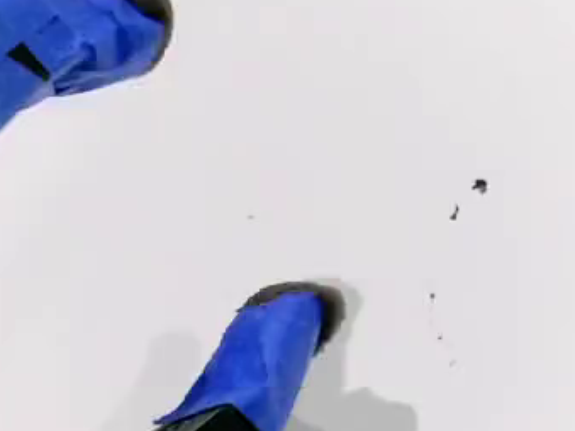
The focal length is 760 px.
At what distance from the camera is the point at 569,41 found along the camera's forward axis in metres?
0.17

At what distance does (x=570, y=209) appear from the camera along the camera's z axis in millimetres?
158

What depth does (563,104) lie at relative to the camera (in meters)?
0.17

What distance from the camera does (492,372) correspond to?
15.6 centimetres

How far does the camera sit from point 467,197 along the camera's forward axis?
0.17 m

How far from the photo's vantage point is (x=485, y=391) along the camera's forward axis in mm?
155

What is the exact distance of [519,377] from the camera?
152 mm

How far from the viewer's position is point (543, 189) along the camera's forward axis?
0.16 metres

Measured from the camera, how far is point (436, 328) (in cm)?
16.5

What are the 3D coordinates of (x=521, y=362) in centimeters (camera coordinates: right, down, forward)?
(4.8, 3.0, 15.3)
